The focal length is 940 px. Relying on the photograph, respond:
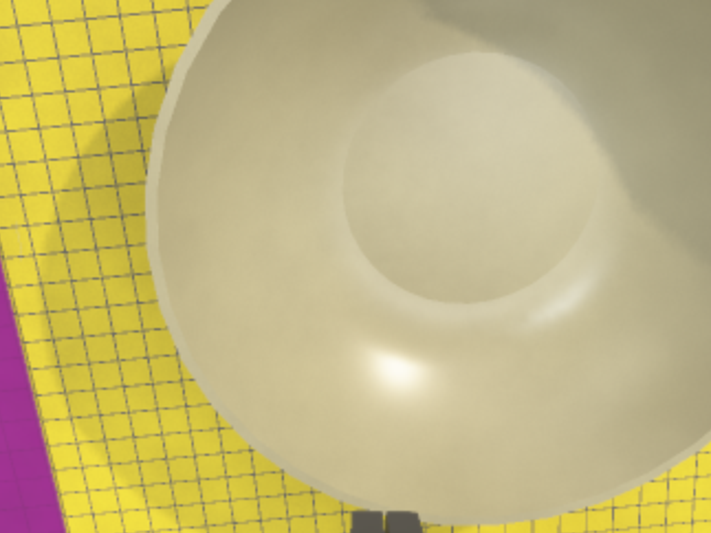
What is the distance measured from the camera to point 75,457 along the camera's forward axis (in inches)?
12.23

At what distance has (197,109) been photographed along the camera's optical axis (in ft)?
0.776

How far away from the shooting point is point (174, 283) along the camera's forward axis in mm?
245

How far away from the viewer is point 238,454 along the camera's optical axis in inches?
12.40

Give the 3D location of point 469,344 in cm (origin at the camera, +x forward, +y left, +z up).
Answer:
(29.9, -3.6, -2.5)

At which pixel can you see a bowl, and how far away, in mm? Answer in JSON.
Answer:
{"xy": [500, 199], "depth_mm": 286}

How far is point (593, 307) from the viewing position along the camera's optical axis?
0.969ft

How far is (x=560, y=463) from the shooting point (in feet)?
0.927

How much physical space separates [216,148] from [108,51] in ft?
0.153

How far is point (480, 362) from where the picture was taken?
298mm

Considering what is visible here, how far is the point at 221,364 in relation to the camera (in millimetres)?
258

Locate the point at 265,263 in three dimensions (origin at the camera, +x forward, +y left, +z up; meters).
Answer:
(0.275, 0.026, 0.001)
